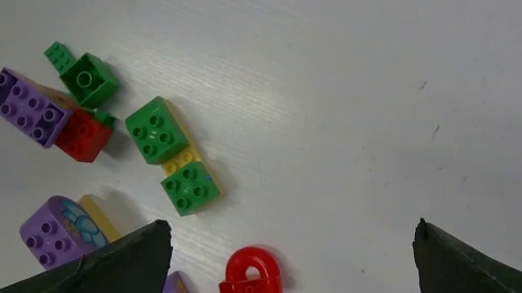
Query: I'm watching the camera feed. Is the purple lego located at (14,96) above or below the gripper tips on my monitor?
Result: Above
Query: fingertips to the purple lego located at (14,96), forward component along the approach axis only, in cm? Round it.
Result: Roughly 16 centimetres
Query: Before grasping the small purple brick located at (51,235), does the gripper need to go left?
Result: Yes
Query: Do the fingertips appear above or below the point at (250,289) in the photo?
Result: Above
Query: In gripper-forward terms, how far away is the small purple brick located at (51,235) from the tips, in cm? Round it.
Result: Roughly 8 centimetres
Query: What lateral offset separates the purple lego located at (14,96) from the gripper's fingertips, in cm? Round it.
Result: 21 centimetres left
